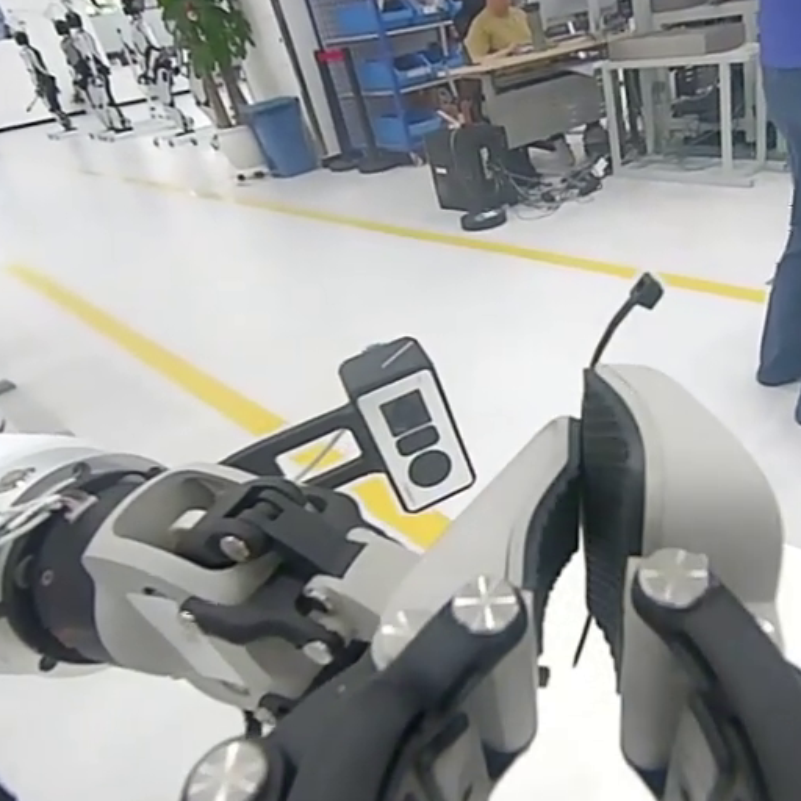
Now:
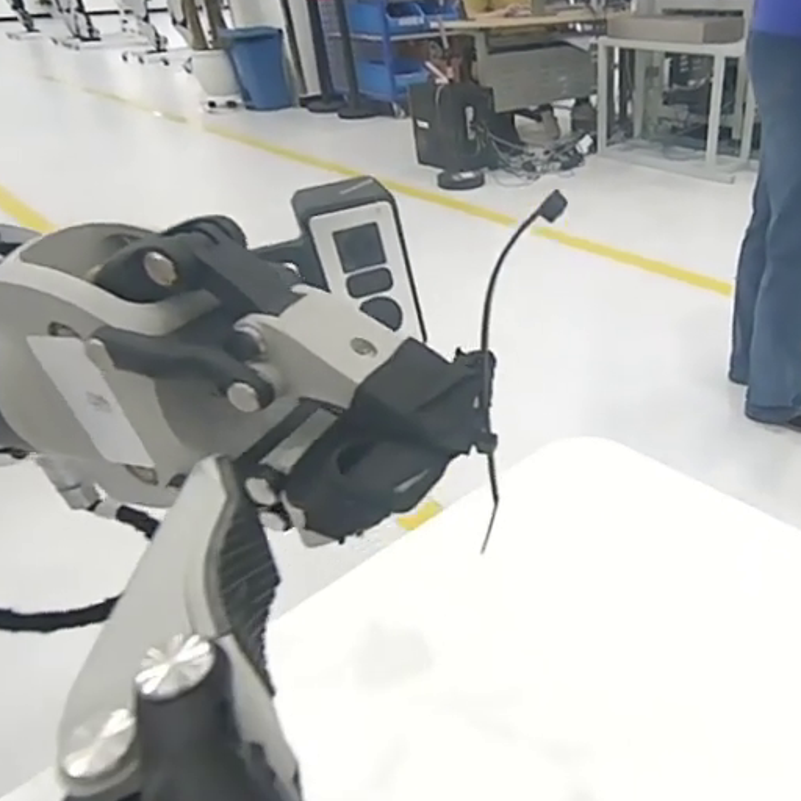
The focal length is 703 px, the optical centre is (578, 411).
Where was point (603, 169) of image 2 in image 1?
[621, 190]
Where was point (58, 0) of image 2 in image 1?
[90, 97]
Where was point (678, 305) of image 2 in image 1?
[713, 319]
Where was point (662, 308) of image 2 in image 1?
[697, 324]
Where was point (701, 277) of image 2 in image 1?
[733, 287]
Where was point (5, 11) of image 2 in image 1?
[44, 114]
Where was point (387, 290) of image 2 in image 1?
[434, 444]
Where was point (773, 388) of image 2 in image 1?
out of view
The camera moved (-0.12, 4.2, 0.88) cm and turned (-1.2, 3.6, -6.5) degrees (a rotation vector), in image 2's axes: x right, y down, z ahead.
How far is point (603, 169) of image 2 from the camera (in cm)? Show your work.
In image 1: (621, 190)
Lens distortion: small
With the camera's turn undone = (621, 190) rotated by (1.2, -3.6, 6.5) degrees = (603, 178)
Shift in y = 178 - 169 = 9 px, too small to triangulate
Estimated depth ≈ 394.1 cm
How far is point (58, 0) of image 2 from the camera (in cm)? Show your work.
In image 1: (90, 97)
Lens distortion: small
With the camera's turn undone = (90, 97) rotated by (1.2, -3.6, 6.5) degrees = (58, 5)
Shift in y = 5 - 0 = 5 px, too small to triangulate
Estimated depth ≈ 556.5 cm
